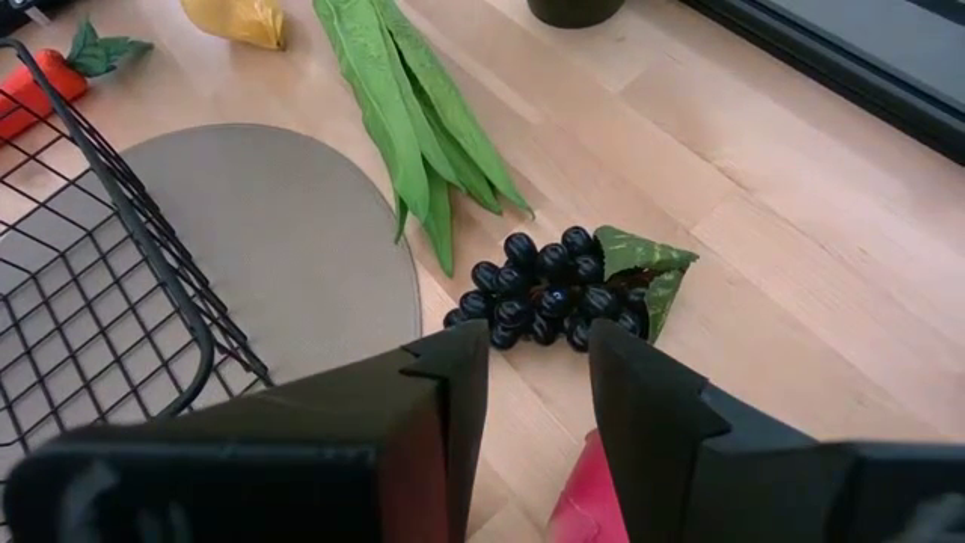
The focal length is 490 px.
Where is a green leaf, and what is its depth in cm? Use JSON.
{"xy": [370, 44], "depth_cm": 34.7}
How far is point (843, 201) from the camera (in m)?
0.314
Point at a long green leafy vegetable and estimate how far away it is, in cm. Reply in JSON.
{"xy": [438, 150], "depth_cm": 31.9}
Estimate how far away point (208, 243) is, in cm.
36.9
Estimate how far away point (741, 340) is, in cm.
28.9
